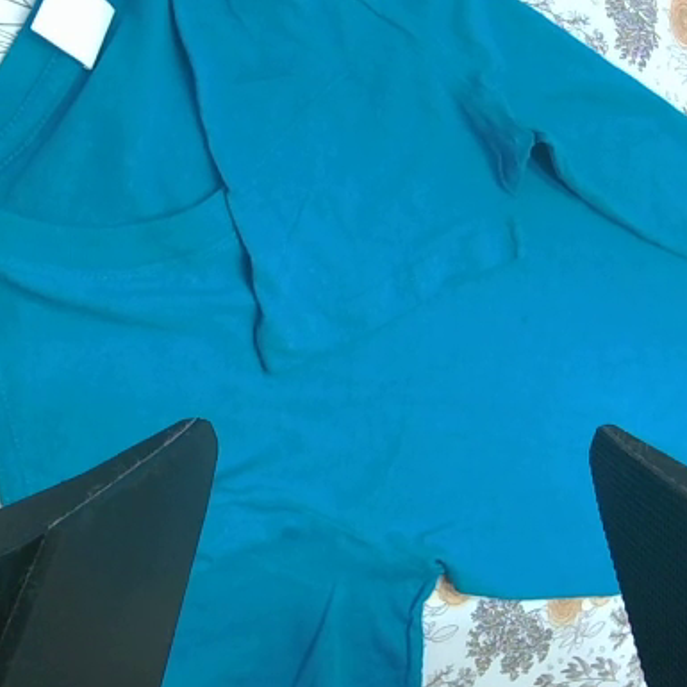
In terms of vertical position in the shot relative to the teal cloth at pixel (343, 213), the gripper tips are further down.
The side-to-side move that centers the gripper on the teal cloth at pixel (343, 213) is 1.1 inches left.
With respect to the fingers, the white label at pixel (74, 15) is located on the left.
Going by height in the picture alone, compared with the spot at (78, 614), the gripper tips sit higher.
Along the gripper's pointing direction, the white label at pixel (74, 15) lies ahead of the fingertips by 6.9 inches.
